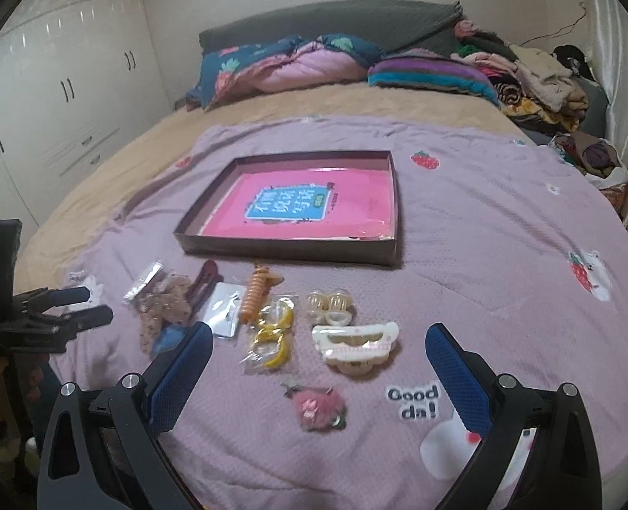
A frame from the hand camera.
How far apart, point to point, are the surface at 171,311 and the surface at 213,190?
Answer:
25.7 cm
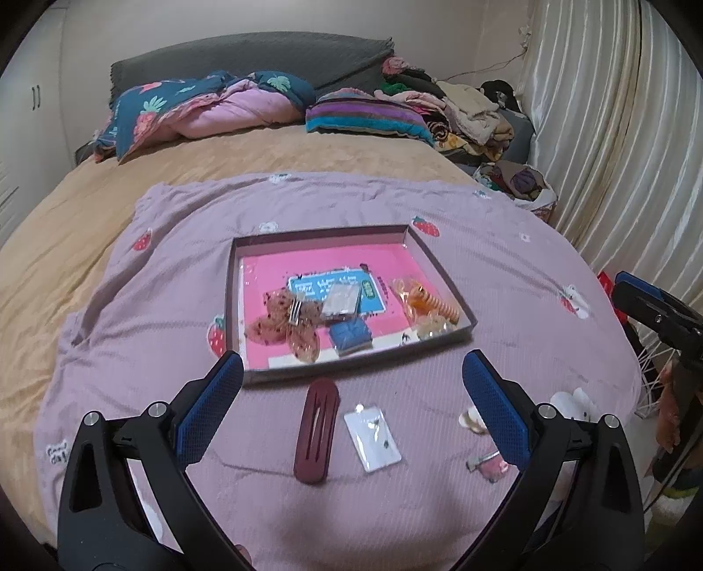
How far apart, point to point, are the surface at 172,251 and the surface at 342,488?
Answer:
42.6 cm
